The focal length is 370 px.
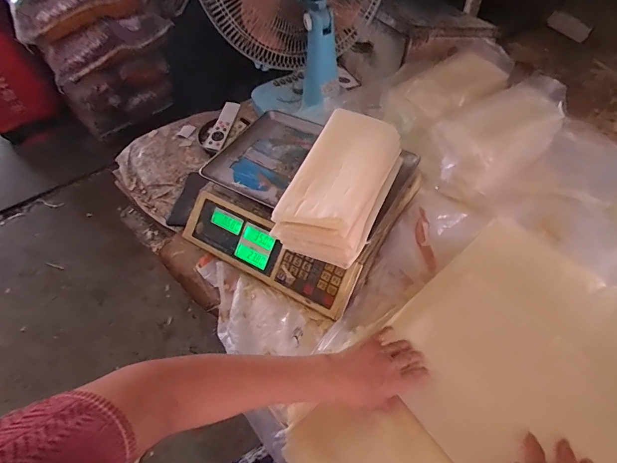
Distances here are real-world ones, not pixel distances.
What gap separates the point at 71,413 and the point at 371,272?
0.458 metres

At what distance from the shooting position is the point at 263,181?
2.157 ft

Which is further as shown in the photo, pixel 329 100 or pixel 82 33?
pixel 82 33

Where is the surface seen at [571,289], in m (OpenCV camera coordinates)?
(0.410, 0.091, 0.583)

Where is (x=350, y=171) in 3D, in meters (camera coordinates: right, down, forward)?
(0.060, -0.085, 0.534)

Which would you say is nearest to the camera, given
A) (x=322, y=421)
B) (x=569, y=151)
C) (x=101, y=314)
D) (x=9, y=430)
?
(x=9, y=430)

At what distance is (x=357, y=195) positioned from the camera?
49.4 cm

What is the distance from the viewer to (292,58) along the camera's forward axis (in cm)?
87.4

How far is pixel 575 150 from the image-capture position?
78.1 centimetres

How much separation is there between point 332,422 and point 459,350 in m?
0.211

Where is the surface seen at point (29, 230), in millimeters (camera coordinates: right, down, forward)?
(-997, -4, 1336)

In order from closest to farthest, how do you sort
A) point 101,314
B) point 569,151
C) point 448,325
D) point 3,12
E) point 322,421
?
point 322,421
point 448,325
point 569,151
point 101,314
point 3,12

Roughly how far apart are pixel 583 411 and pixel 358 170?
0.432 meters

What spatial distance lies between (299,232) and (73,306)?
965mm

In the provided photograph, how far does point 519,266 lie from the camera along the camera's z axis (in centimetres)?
61.3

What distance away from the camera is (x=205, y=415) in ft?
1.268

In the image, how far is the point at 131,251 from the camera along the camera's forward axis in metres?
1.304

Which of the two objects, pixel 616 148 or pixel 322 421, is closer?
pixel 322 421

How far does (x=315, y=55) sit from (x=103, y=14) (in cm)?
105.4

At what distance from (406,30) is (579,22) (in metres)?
0.710

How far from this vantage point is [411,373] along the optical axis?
46.7 cm

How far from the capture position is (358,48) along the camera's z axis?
3.304ft

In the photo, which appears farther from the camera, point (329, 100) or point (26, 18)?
point (26, 18)
